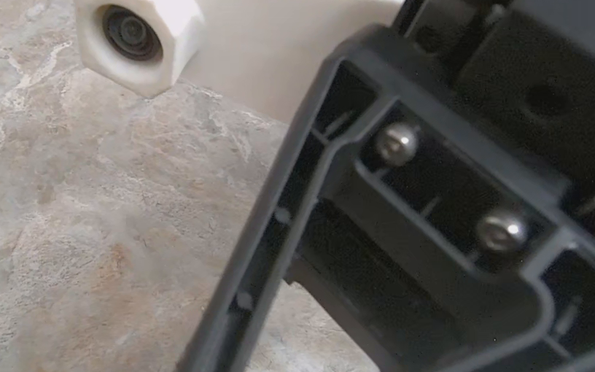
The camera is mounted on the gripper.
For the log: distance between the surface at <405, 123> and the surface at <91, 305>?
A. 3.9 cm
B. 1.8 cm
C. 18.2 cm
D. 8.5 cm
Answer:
C
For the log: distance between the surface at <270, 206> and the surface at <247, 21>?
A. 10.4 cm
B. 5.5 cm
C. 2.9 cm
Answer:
B
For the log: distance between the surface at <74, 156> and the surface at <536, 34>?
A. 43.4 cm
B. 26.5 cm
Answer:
B
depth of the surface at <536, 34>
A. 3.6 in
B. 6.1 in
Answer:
A
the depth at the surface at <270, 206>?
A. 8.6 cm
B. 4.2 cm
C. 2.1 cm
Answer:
A
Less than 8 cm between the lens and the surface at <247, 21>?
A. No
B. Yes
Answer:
A
